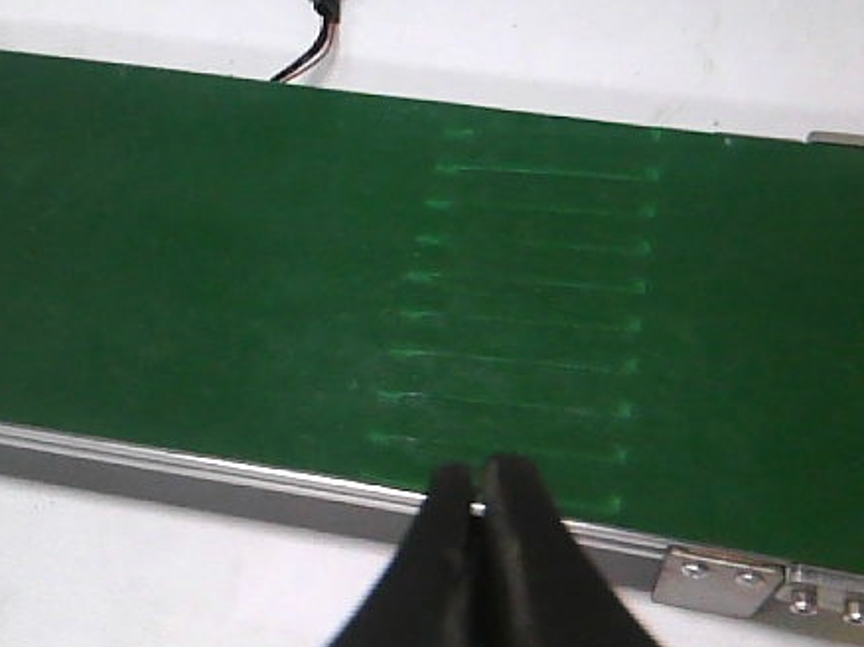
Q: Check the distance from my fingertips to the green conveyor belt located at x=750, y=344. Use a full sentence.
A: The distance separating the green conveyor belt from the fingertips is 21.0 centimeters.
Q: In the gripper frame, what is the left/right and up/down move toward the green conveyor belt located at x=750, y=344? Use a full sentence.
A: In the end effector's frame, pointing the fingers straight at the green conveyor belt located at x=750, y=344 calls for a shift of 8.2 centimeters right and 5.9 centimeters down.
